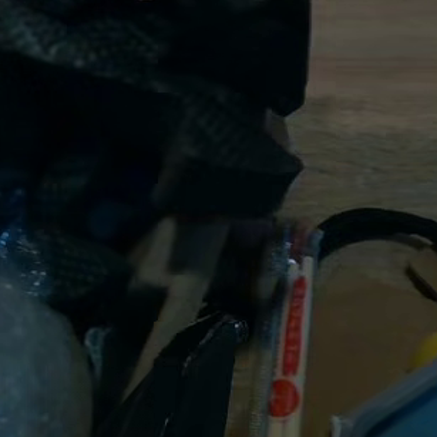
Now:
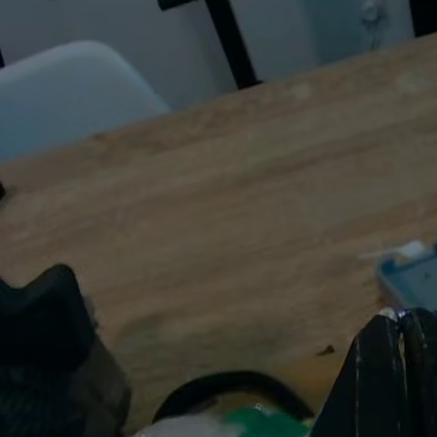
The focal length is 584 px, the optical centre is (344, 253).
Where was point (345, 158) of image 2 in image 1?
out of view
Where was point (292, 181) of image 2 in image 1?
out of view
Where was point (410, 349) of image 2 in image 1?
on the gripper
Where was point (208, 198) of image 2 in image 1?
out of view
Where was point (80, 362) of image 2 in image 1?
[289, 106]
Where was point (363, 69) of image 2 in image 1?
out of view
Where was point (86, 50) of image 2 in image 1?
out of view
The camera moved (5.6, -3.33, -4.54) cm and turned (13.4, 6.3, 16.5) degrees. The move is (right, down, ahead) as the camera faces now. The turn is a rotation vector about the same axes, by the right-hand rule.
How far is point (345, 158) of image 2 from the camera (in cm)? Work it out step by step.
Same point in image 1: out of view, so can't triangulate
Estimated depth ≈ 40.6 cm
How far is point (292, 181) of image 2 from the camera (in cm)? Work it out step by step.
Same point in image 1: out of view, so can't triangulate
Estimated depth ≈ 40.0 cm
